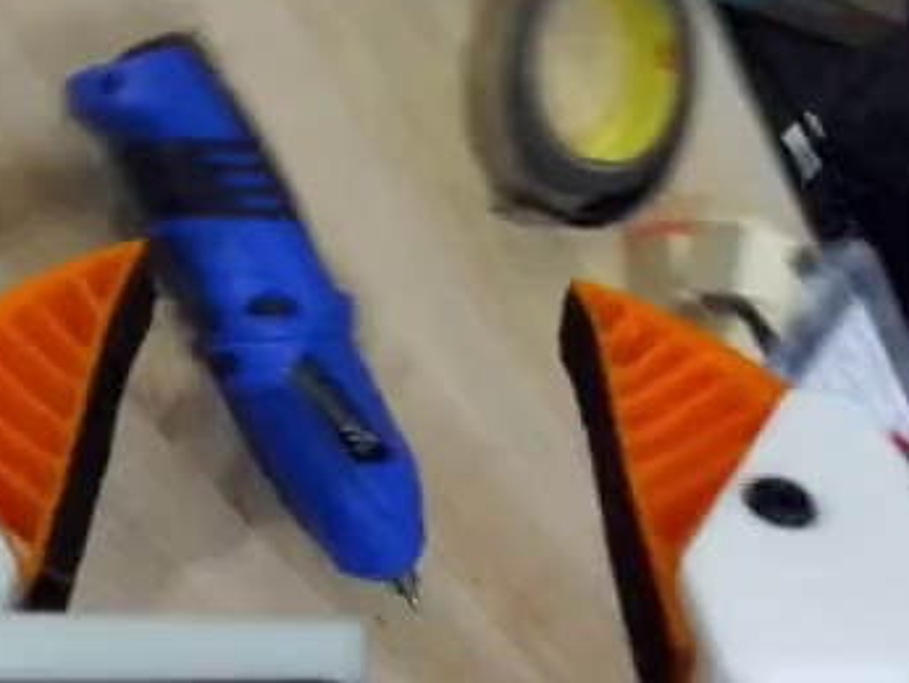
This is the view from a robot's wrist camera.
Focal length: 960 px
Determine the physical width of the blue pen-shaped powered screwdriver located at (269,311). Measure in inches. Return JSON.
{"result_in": 1.9}
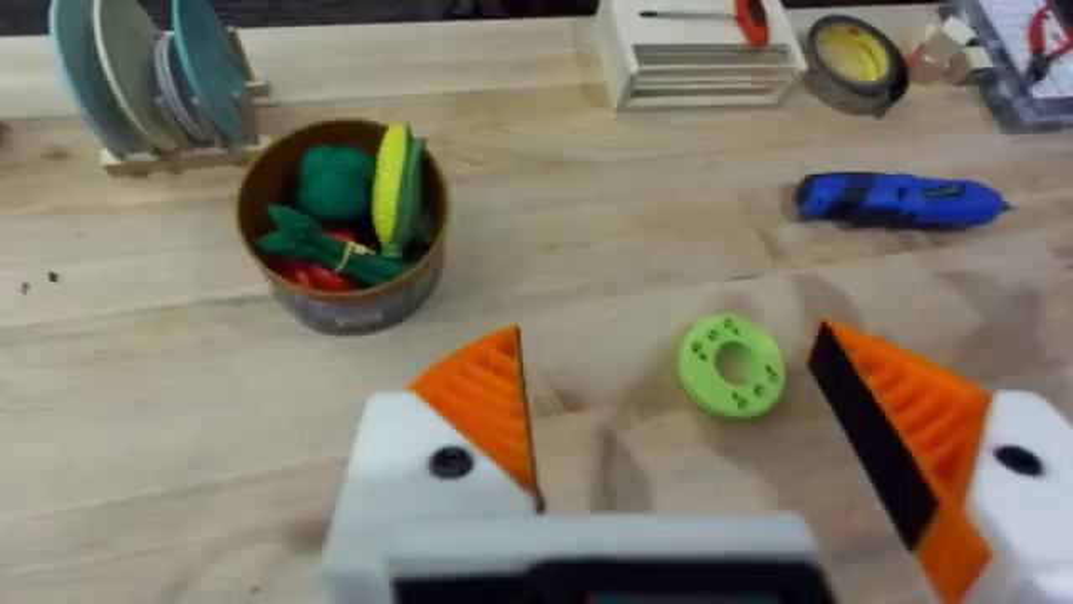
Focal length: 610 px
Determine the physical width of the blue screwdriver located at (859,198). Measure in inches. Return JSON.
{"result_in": 2.0}
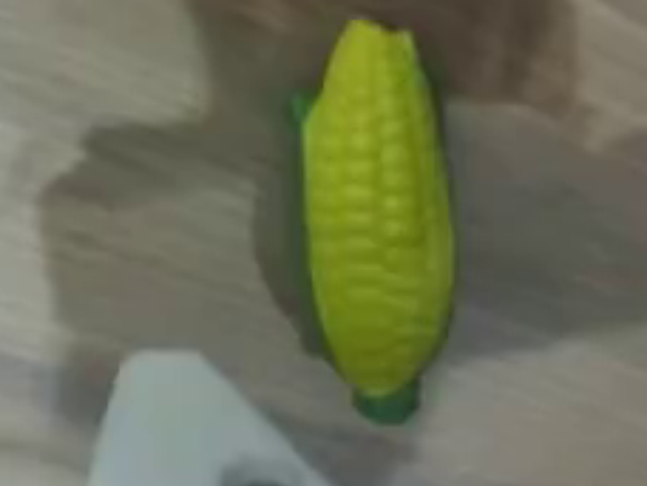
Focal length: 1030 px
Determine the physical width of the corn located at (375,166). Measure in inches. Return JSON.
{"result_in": 1.2}
